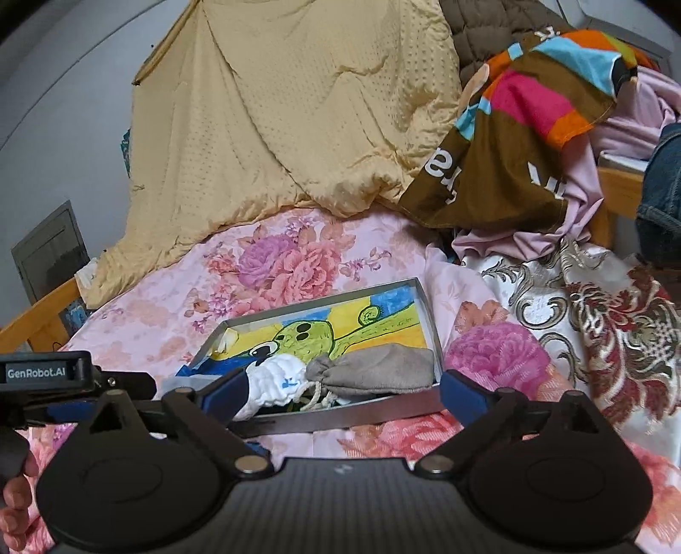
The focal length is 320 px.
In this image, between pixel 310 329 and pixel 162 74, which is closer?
pixel 310 329

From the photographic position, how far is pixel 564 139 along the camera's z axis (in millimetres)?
291

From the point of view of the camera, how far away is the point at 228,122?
822mm

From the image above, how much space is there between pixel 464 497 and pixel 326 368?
0.933ft

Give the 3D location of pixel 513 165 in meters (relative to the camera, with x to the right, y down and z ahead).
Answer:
(0.230, -0.178, 0.361)

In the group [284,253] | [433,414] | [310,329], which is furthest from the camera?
[284,253]

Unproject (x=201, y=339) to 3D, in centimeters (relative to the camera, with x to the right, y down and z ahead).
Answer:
(-26.5, 8.1, 53.7)

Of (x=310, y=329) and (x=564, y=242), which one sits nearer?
(x=564, y=242)

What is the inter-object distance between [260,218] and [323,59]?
0.579 metres

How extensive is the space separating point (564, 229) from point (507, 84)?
241mm

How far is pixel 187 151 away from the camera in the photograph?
2.592 ft

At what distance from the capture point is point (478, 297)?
1.190 feet

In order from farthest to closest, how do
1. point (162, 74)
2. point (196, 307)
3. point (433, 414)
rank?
1. point (162, 74)
2. point (196, 307)
3. point (433, 414)

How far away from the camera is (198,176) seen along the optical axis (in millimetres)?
786

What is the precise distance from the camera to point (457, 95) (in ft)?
1.760

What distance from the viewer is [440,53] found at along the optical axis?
504mm

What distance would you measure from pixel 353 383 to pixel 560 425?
9.37 inches

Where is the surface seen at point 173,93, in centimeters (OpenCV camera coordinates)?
(-65.1, -76.7, 88.7)

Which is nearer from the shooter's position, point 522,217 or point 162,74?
point 522,217

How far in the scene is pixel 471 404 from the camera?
0.103m

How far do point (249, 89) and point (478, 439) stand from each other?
1.053 meters

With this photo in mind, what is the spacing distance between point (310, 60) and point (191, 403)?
106.1cm

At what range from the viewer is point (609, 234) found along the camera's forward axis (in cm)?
32.5
